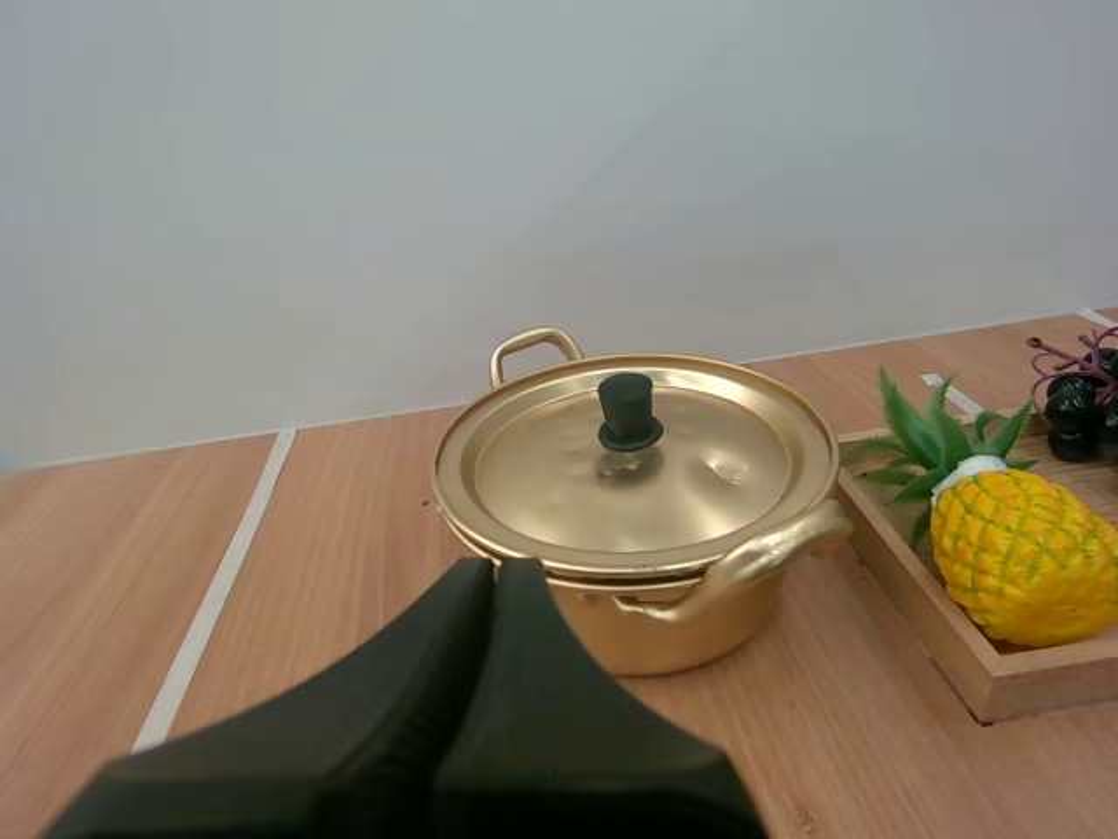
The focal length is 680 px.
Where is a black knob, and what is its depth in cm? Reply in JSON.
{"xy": [631, 429], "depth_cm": 28.2}
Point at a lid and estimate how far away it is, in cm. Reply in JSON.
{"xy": [631, 467], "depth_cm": 27.3}
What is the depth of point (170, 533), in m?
0.399
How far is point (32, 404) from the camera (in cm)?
46.1
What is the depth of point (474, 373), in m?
0.491
